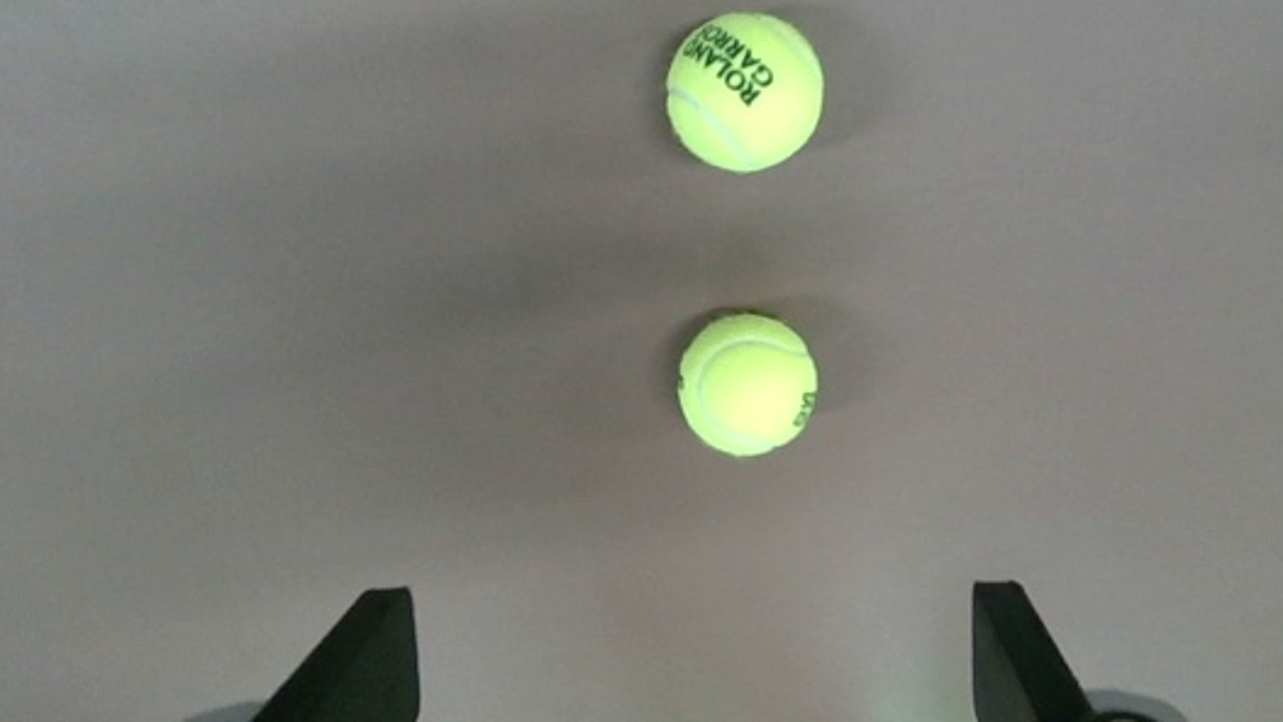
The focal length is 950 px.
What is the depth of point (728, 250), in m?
0.470
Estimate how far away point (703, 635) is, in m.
0.561
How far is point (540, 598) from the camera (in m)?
0.548
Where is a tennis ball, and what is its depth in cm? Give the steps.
Location: (742, 89)
Opposite edges: (745, 13), (745, 171)
Span in pixels = 171 - 13 = 158 px
True span ≈ 6.5 cm
Distance from the camera = focal length · true span / span in pixels = 950 · 6.5 / 158 = 39.1 cm
